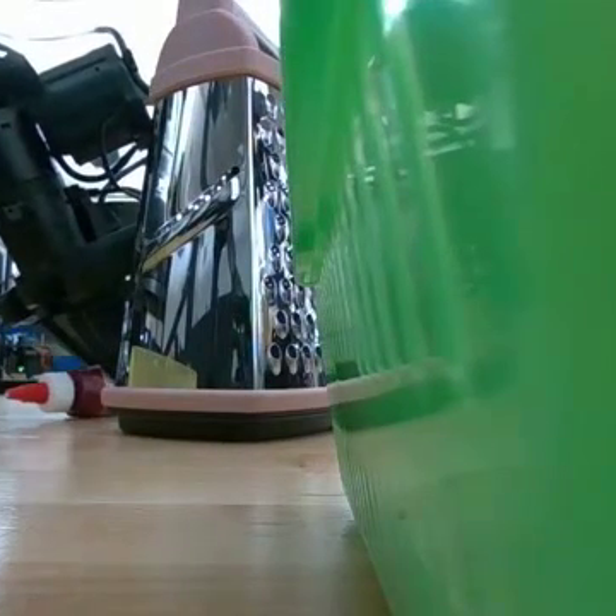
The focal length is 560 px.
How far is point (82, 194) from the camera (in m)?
0.394
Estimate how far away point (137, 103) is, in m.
0.370
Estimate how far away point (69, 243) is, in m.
0.379
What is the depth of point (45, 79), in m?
0.384
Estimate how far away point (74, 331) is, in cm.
37.5
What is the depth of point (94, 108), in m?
0.365
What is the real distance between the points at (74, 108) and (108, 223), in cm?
7.9
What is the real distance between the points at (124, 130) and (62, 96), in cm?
4.3
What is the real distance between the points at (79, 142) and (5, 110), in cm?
5.1
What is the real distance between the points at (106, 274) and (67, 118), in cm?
11.7
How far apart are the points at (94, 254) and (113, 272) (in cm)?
1.5
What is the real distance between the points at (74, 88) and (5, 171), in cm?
7.0
